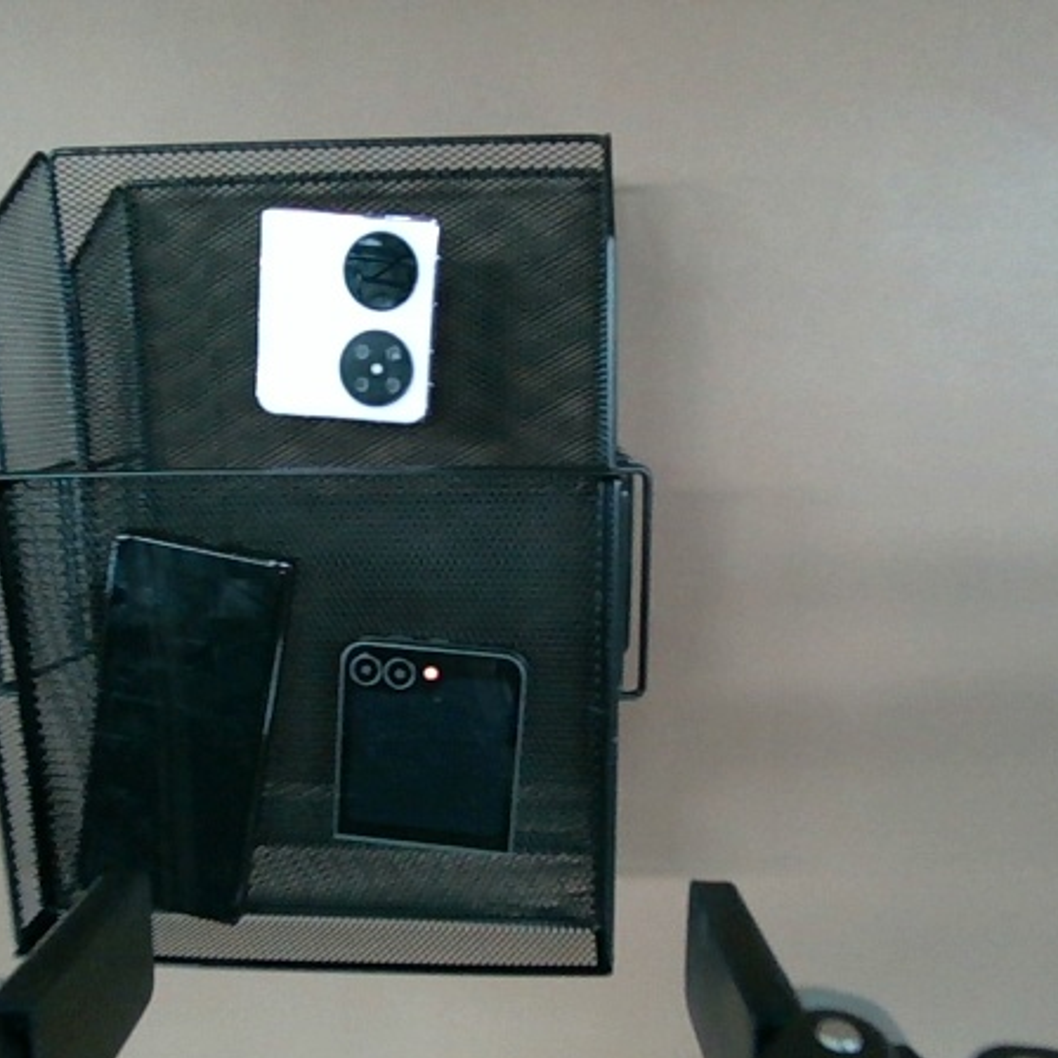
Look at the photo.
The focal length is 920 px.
### The lavender phone at (348,315) doesn't move. Which way, right or left, does the slab at (187,723) need to travel in the image to reach it?
a: right
b: left
a

### left or right: which way does the slab at (187,723) go to reach the flip phone at (428,742)?
a: left
b: right
b

### If someone slid the lavender phone at (348,315) over to the flip phone at (428,742), would it travel up or down in the frame?
a: down
b: up
a

### Down or up: in the picture, where is the lavender phone at (348,315) compared with the slab at (187,723)?
a: up
b: down
a

### Is the 100 mm finger gap wide enough to fit the flip phone at (428,742)?
a: No
b: Yes
b

